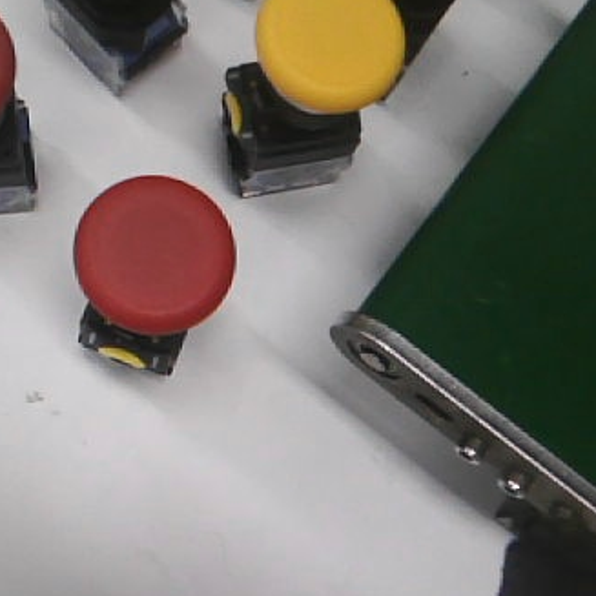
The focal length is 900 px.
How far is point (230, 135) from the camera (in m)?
0.285
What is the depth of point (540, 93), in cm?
24.2
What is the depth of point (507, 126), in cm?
24.1
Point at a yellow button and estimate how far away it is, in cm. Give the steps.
Position in the image: (330, 37)
Edges: (257, 45), (403, 45)
Apparent span = 403 − 257 = 146 px
Physical span ≈ 3.7 cm
Distance from the camera = focal length × physical span / apparent span = 900 × 3.7 / 146 = 22.8 cm
